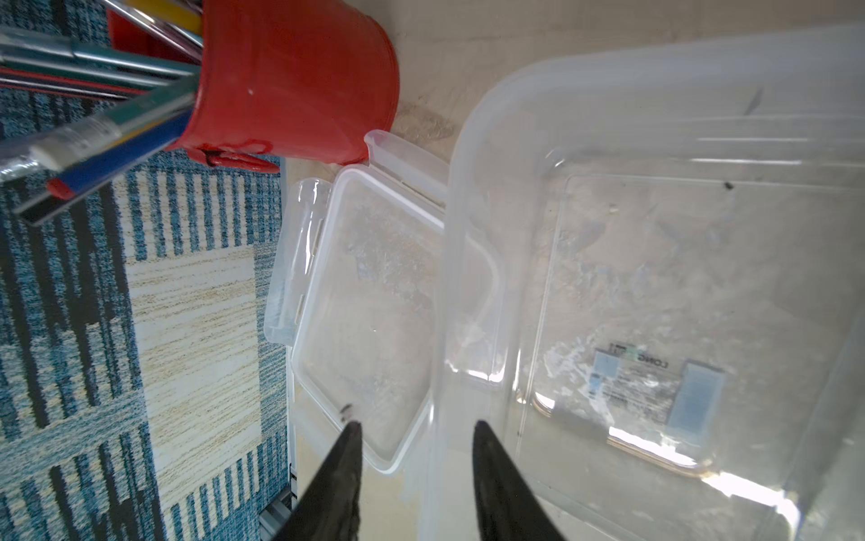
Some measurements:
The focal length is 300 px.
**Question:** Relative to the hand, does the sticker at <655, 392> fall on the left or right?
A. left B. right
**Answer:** B.

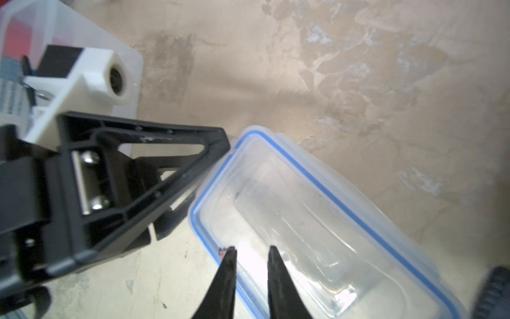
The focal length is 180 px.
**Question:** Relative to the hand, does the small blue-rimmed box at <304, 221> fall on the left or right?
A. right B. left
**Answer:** A.

